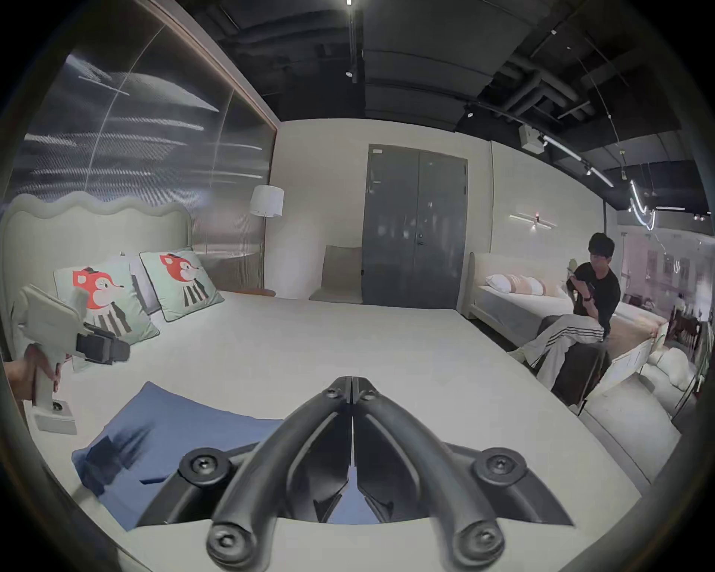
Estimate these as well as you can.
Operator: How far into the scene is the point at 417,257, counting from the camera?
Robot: The depth is 109.6 inches.
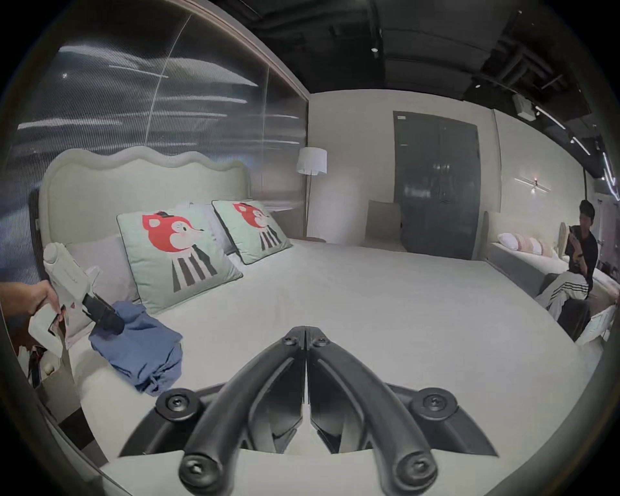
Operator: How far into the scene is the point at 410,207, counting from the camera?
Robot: The depth is 94.9 inches.
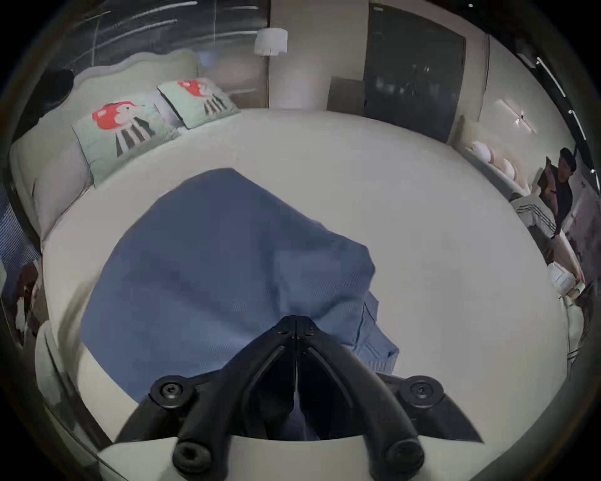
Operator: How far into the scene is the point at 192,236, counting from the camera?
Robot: The depth is 6.7 inches.
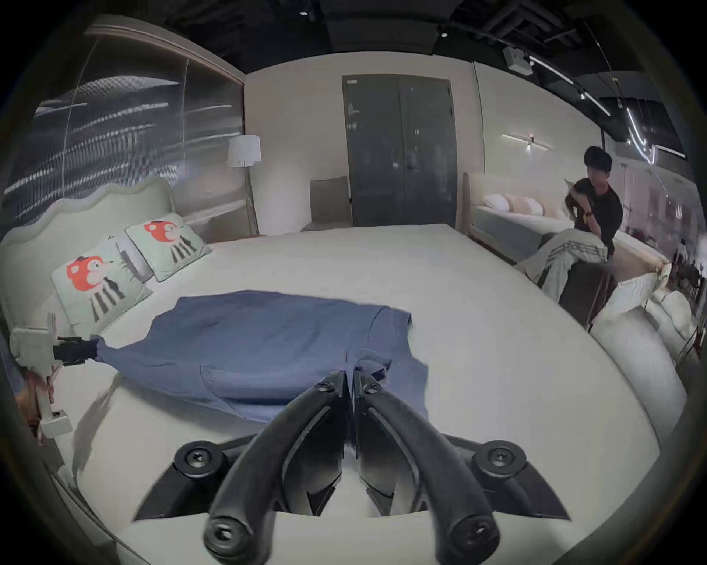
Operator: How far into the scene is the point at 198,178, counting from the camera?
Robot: The depth is 59.5 inches.
